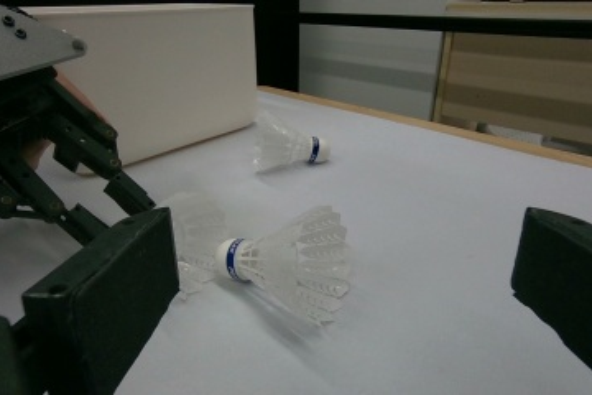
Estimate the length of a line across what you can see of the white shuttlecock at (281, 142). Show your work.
True span ~ 7.2 cm
Edge pixels: (257, 142), (326, 142)
Apparent span = 326 - 257 = 69 px
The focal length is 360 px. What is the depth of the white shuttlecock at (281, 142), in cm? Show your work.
Distance from the camera = focal length * true span / apparent span = 360 * 7.2 / 69 = 37.6 cm
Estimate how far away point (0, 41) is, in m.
0.18
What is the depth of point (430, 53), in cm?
142.7
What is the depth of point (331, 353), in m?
0.18
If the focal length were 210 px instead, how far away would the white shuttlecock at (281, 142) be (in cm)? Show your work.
Distance from the camera = focal length * true span / apparent span = 210 * 7.2 / 69 = 21.9 cm
